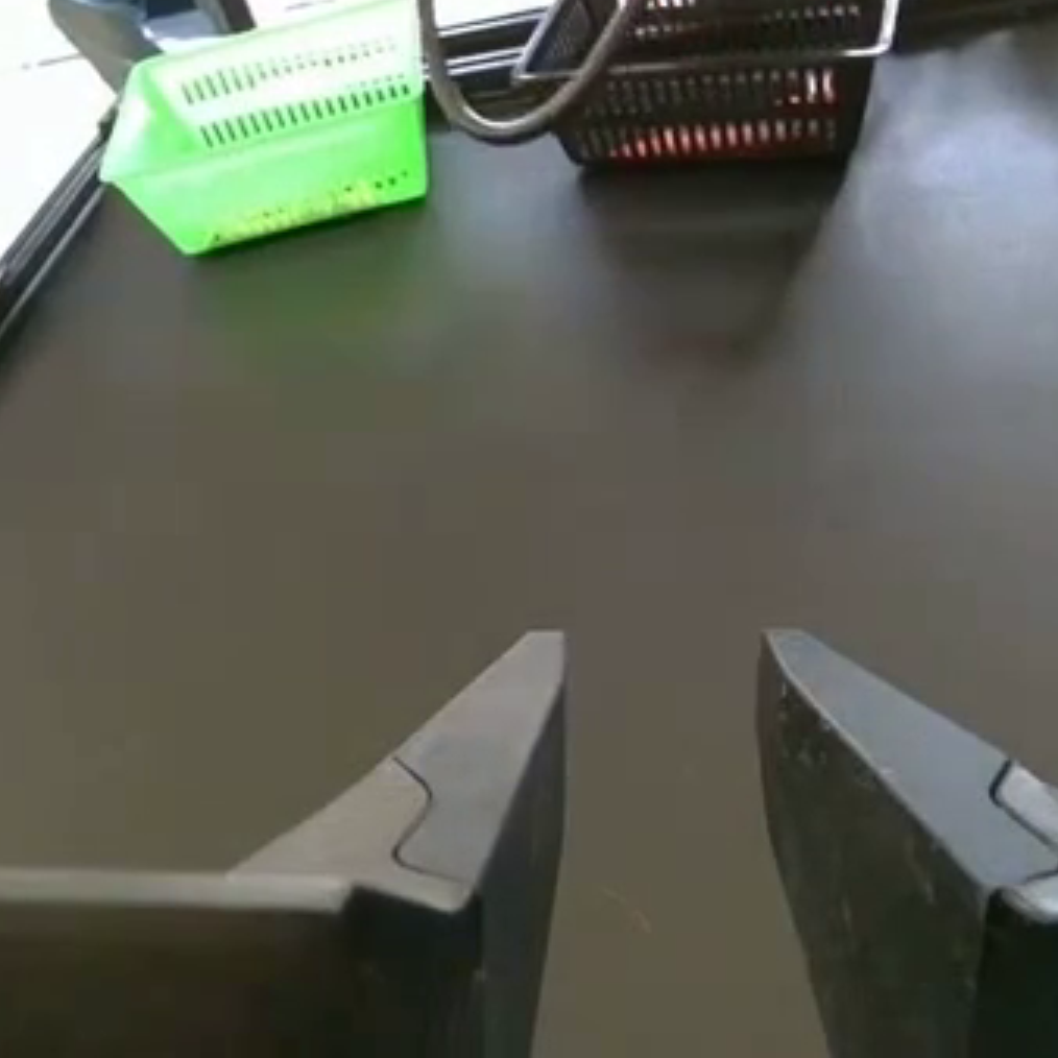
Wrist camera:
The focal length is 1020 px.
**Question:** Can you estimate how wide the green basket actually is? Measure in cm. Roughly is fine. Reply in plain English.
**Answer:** 15 centimetres or so.

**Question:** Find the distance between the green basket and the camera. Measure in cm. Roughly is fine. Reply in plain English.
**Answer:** That's 45 centimetres.

